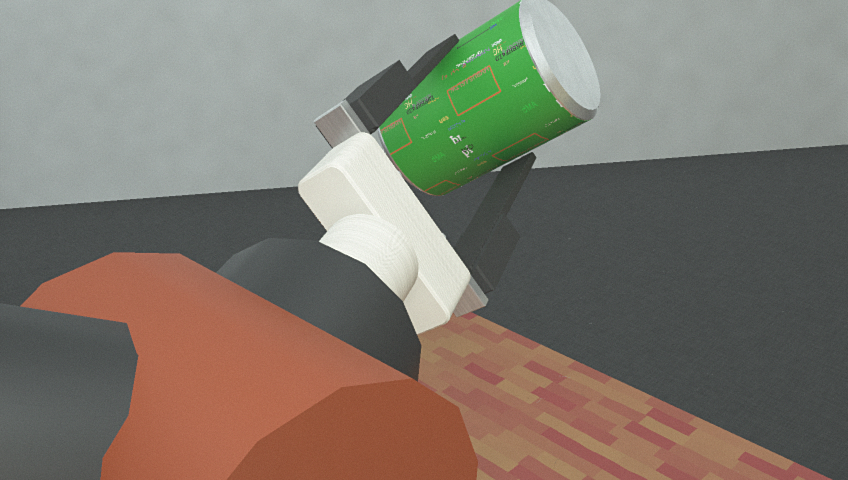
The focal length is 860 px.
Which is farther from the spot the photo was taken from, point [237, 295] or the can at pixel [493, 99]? can at pixel [493, 99]
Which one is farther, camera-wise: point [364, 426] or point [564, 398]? point [564, 398]
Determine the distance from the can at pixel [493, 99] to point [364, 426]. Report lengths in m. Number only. 0.272
